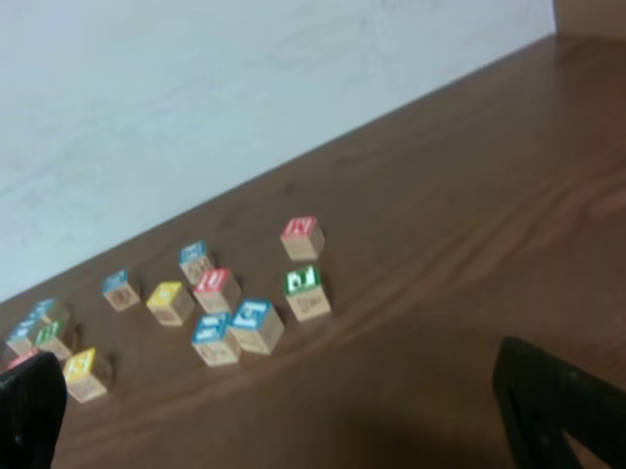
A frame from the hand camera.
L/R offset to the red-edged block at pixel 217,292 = Left 5.0 centimeters.
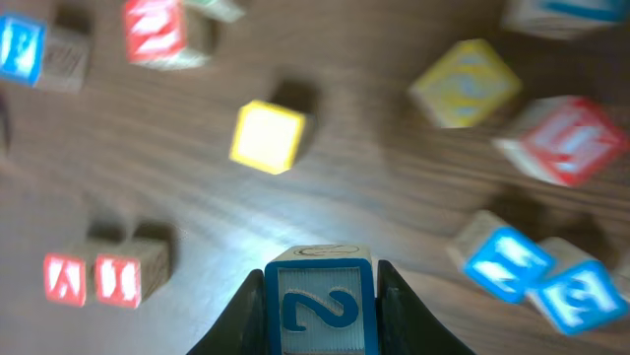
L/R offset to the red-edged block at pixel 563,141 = Right 11.3 centimeters.
